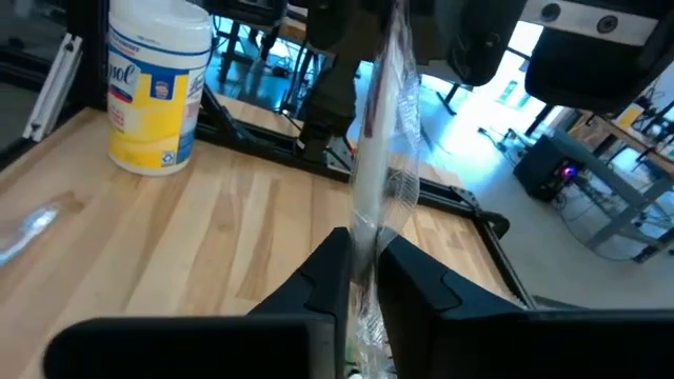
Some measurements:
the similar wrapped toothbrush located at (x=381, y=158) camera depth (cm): 10
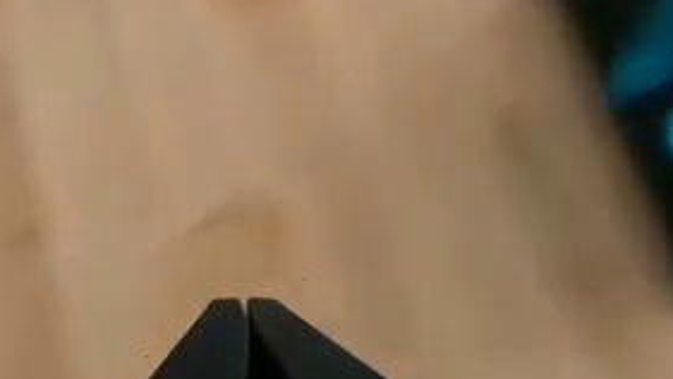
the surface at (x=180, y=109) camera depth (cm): 32
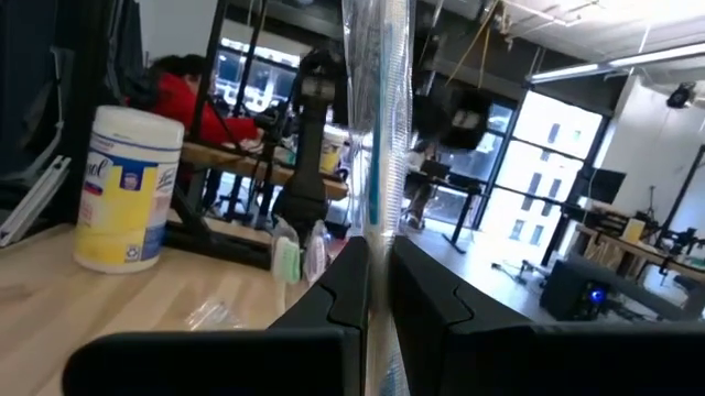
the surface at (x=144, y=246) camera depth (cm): 49
